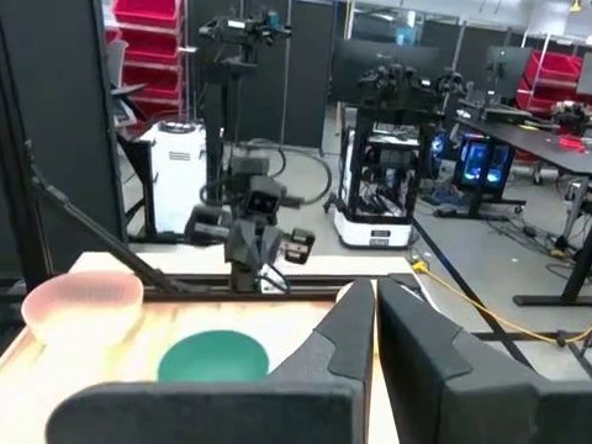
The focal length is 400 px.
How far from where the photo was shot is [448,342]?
0.07 meters

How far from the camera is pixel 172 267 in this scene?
0.89m

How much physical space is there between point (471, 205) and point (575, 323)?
66.36 inches

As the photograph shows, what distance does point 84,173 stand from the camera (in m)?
1.42

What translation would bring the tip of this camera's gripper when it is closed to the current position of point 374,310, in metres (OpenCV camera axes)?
(-0.004, -0.001, -0.024)

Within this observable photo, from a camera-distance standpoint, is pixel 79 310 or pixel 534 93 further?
pixel 534 93

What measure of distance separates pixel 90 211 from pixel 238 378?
3.635 feet

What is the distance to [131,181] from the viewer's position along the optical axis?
2.58 m

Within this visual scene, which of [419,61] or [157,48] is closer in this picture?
[419,61]

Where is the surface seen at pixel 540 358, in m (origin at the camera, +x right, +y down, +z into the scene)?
(1.248, 0.696, 1.916)

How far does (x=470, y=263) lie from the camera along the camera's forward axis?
2.82m

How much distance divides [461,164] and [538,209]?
984 millimetres

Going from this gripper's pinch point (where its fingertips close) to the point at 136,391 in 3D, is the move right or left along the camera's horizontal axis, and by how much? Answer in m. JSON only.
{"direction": "left", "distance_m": 0.034}

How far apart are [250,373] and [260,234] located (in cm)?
20.2

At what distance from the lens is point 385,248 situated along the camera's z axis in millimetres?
2987

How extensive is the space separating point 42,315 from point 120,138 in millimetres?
1535

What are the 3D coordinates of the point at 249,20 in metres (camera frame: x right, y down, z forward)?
(-0.207, -0.922, 1.858)

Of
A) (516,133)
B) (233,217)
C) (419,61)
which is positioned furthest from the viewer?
(516,133)

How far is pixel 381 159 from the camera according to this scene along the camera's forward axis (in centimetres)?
274.0

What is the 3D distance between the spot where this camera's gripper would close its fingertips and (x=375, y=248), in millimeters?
2933

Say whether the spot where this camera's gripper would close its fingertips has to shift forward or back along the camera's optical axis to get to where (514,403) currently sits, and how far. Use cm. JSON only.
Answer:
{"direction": "back", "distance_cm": 6.8}

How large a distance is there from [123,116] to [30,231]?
6.150 feet

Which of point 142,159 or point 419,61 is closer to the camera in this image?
point 142,159

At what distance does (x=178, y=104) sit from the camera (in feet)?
14.25

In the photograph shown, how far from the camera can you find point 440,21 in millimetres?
4436

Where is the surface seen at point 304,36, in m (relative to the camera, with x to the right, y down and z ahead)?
(0.100, -2.087, 4.518)

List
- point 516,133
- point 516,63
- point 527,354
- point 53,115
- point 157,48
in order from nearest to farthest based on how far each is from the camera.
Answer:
point 53,115
point 527,354
point 516,133
point 516,63
point 157,48
